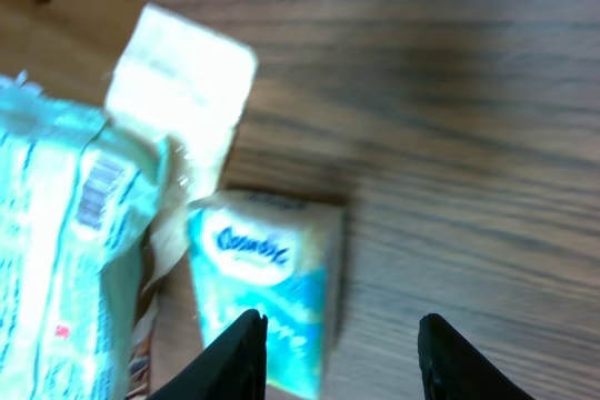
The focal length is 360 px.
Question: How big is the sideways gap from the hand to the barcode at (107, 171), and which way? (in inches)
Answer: Roughly 3.2in left for the barcode at (107, 171).

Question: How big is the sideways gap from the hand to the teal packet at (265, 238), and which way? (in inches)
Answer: Roughly 1.1in left for the teal packet at (265, 238).

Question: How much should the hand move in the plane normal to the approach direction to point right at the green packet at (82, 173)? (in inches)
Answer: It's 3.6in left and 1.1in up.

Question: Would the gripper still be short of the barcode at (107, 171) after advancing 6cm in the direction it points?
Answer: No

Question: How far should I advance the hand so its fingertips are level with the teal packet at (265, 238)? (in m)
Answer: About 0.031m along the axis.

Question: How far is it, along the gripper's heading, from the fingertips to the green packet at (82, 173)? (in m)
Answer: Approximately 0.039m.

